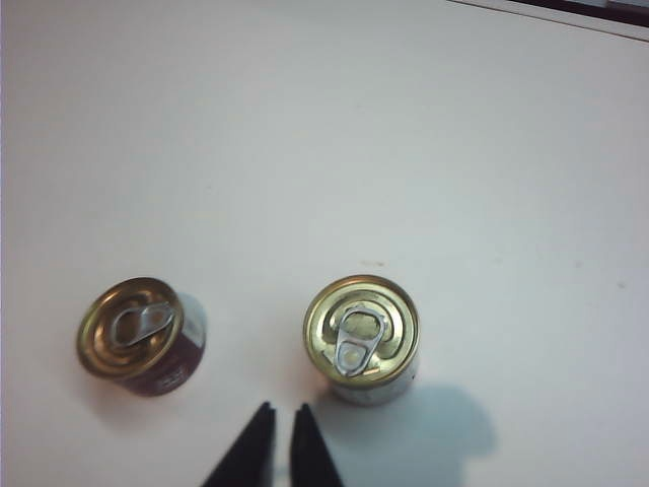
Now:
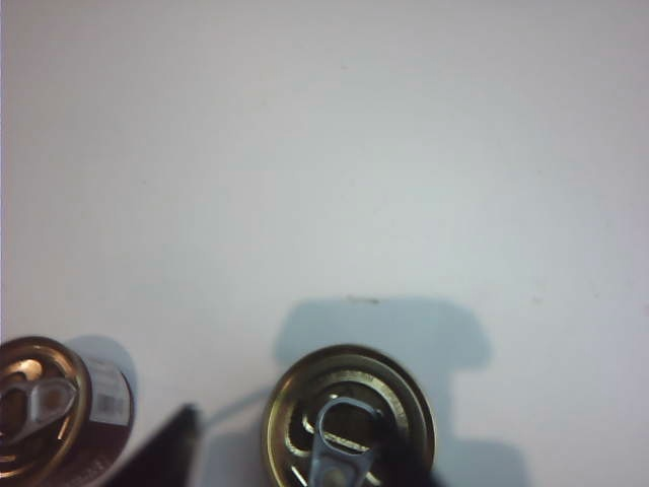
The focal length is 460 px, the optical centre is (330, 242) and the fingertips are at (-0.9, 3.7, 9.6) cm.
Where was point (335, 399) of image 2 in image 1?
[353, 309]
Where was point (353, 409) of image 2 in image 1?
[365, 315]
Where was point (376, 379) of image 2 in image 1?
[381, 297]
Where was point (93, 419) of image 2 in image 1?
[184, 332]
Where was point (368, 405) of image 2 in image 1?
[375, 312]
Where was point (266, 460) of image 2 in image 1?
[306, 344]
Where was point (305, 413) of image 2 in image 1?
[333, 318]
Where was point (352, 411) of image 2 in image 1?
[364, 316]
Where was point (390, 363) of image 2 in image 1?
[391, 287]
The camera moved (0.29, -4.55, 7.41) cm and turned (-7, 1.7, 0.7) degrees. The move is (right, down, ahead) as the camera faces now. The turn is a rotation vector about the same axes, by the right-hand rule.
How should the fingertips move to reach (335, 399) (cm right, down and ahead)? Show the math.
Match in image 1: (353, 309)
Lens distortion: small
With the camera's turn undone = (353, 309) rotated by (7, -1.7, -0.7) degrees = (340, 252)
Parallax in y = 252 - 399 = -147 px
Pixels from centre = 252 - 242 = 10 px
Depth = (focal length * move down - pixels from centre * move ahead) / parallax = (460 * (-4.55) - 10 * 7.41) / (-147) = (-2093 - 74.1) / (-147) = -2167.1 / (-147) = 14.7 cm
Right of the camera = (x - centre x) * depth / focal length = (335 - 330) * 14.7 / 460 = 0.2 cm
Down from the camera = (y - centre y) * depth / focal length = (399 - 242) * 14.7 / 460 = 5.0 cm
From the fingertips = (right, down, depth) - fingertips = (0.2, 5.0, 14.7) - (-0.9, 3.7, 9.6) = (1.1, 1.3, 5.1) cm
Is that point where the fingertips would close? no
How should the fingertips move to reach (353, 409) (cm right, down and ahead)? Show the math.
Match in image 1: (365, 315)
Lens distortion: small
With the camera's turn undone = (365, 315) rotated by (7, -1.7, -0.7) degrees = (351, 258)
Parallax in y = 258 - 409 = -151 px
Pixels from centre = 258 - 242 = 16 px
Depth = (focal length * move down - pixels from centre * move ahead) / parallax = (460 * (-4.55) - 16 * 7.41) / (-151) = (-2093 - 118.56) / (-151) = -2211.56 / (-151) = 14.6 cm
Right of the camera = (x - centre x) * depth / focal length = (353 - 330) * 14.6 / 460 = 0.7 cm
Down from the camera = (y - centre y) * depth / focal length = (409 - 242) * 14.6 / 460 = 5.3 cm
From the fingertips = (right, down, depth) - fingertips = (0.7, 5.3, 14.6) - (-0.9, 3.7, 9.6) = (1.6, 1.6, 5.0) cm
Is that point where the fingertips would close? no
